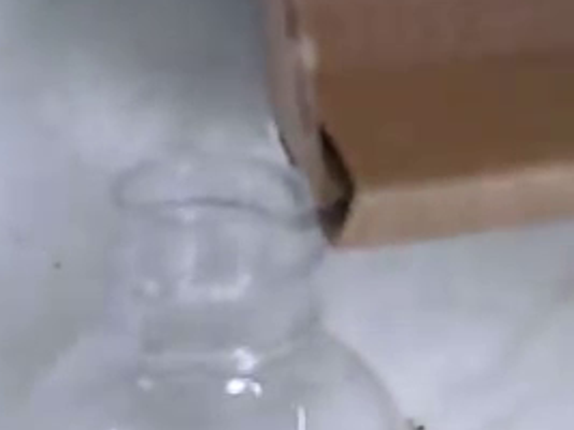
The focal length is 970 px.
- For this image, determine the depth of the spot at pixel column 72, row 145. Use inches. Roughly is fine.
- about 5 in
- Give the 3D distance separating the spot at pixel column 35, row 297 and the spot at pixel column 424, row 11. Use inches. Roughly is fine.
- about 3 in
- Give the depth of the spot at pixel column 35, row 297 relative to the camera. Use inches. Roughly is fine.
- about 6 in
